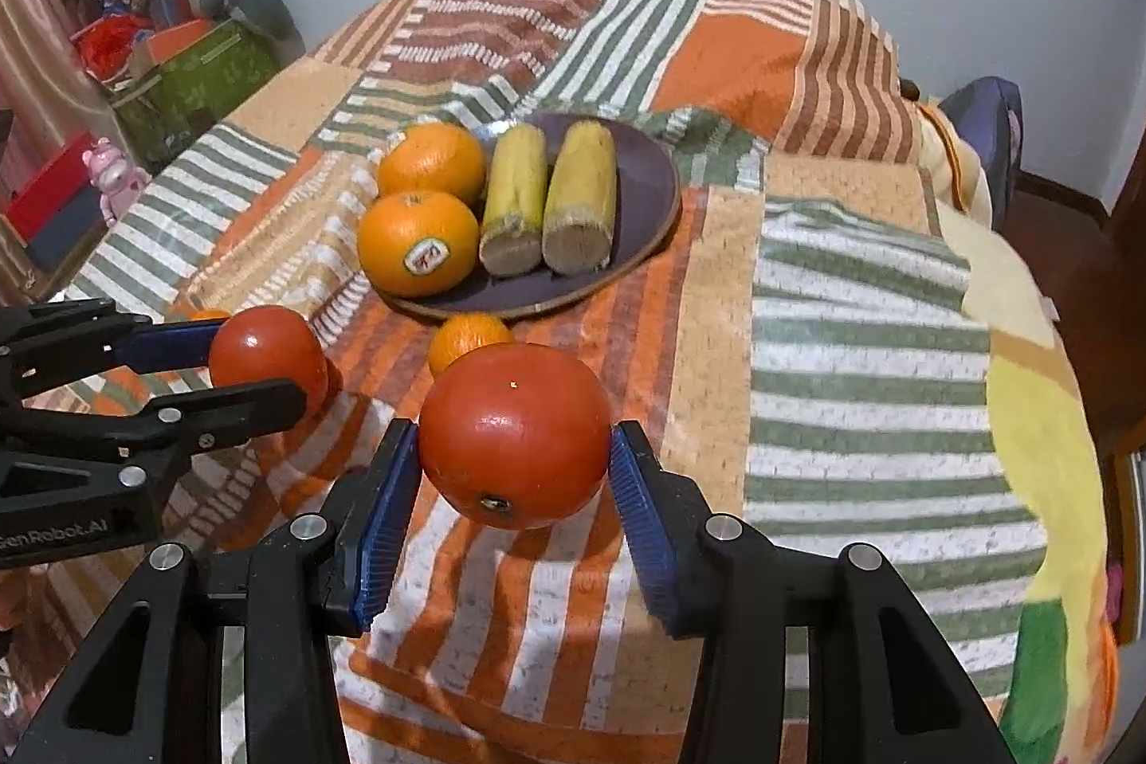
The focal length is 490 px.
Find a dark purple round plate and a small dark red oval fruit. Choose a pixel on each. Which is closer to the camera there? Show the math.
Dark purple round plate: pixel (646, 173), depth ≈ 27.4 cm
Small dark red oval fruit: pixel (514, 425), depth ≈ 10.6 cm
Depths: 10.6 < 27.4
Closer: small dark red oval fruit
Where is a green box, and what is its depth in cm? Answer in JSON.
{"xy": [204, 83], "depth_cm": 115.3}
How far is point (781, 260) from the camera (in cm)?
21.3
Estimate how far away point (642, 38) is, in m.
0.396
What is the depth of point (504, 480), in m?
0.104
